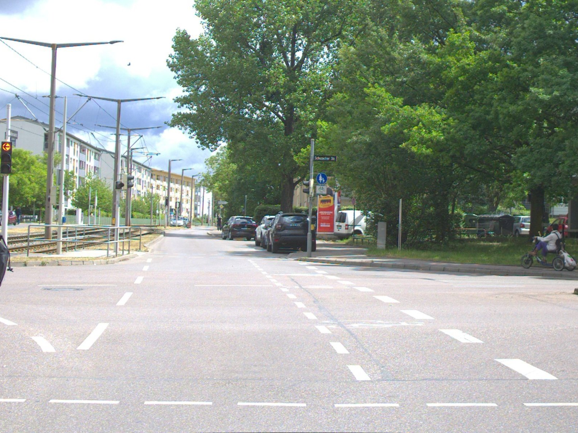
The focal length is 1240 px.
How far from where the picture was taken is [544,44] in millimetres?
36048

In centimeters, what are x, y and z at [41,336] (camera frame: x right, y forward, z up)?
(-274, 1373, -132)

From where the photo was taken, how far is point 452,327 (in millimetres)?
15729

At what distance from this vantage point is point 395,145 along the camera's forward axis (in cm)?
4531

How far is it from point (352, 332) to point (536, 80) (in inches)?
1044

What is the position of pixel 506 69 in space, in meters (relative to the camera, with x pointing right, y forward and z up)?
(7.53, 42.83, 5.05)

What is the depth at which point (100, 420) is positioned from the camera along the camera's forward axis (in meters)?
8.51

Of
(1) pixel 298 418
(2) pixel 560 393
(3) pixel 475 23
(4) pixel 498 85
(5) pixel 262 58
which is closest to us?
(1) pixel 298 418

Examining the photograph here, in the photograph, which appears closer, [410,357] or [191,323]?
[410,357]

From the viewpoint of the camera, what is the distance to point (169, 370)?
11.1m

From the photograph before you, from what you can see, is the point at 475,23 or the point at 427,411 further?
the point at 475,23

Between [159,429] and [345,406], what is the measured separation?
1.67 metres

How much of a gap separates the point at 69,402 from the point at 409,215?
121ft

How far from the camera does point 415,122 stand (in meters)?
42.6

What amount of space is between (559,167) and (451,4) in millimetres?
14055

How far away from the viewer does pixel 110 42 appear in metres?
60.7

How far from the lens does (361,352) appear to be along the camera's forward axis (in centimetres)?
1273

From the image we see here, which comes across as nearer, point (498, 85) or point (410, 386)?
point (410, 386)

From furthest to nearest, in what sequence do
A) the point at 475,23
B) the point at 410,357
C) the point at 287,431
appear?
1. the point at 475,23
2. the point at 410,357
3. the point at 287,431

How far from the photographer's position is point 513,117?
39.6 meters

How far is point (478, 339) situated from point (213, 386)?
16.1 ft

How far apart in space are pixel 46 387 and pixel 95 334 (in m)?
4.11

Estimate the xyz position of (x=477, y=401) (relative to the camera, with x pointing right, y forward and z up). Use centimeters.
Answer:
(145, 953, -142)
